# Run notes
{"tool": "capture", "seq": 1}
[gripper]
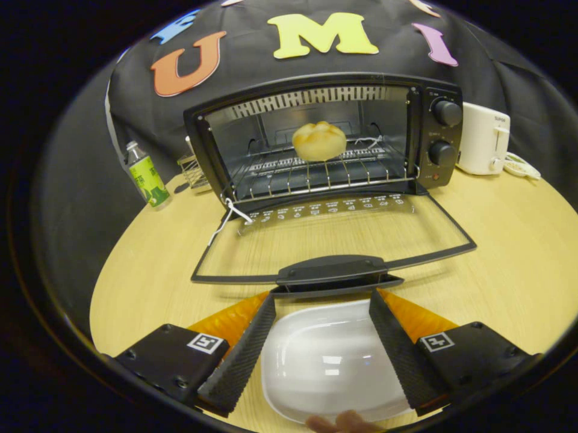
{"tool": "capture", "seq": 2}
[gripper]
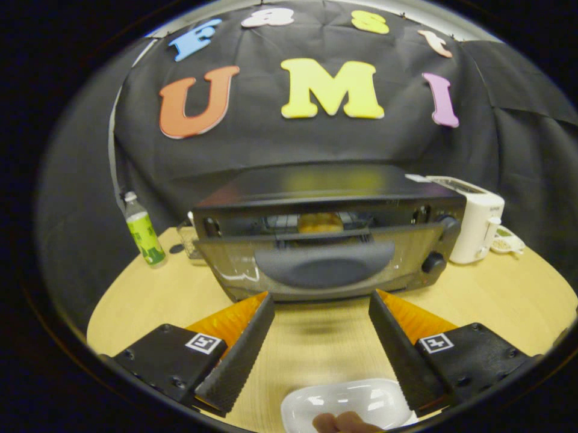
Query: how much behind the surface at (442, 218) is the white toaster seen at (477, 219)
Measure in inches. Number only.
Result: 1.7
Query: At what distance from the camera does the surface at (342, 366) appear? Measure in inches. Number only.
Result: 5.9
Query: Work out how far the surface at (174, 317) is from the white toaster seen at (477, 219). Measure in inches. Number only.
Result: 21.1
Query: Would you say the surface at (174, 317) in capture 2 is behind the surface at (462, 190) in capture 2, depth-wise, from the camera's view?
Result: No
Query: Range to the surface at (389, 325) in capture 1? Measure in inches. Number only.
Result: 3.3
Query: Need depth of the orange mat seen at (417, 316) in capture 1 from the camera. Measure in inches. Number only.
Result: 3.2
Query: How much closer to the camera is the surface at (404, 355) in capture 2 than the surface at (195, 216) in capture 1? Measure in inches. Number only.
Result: 10.9
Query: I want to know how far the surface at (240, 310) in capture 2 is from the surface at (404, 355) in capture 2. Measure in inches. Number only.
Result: 4.1
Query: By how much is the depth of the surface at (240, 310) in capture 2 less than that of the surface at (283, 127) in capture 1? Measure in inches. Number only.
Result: 10.0
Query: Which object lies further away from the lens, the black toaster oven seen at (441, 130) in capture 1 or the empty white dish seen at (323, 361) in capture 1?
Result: black toaster oven
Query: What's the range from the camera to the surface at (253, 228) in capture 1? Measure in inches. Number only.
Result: 10.3
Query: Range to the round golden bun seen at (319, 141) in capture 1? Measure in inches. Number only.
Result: 8.2
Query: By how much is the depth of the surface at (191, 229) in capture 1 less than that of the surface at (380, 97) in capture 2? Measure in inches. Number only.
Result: 7.3
